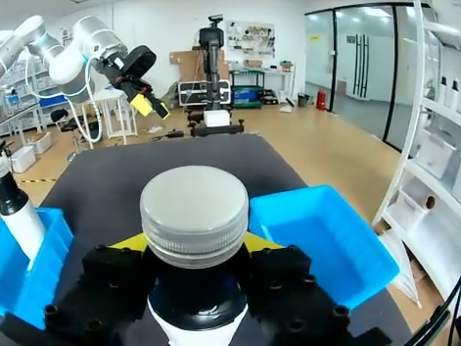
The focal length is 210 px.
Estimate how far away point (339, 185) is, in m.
1.671
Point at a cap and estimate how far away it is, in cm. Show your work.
Pixel: (194, 205)
Endpoints: (142, 217), (247, 217)
Size in pixels = 247 - 142 = 105 px
Actual size: about 4.3 cm
Distance = focal length * actual size / size in pixels = 210 * 4.3 / 105 = 8.6 cm
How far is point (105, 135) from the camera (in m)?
2.854
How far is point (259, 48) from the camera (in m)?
4.075
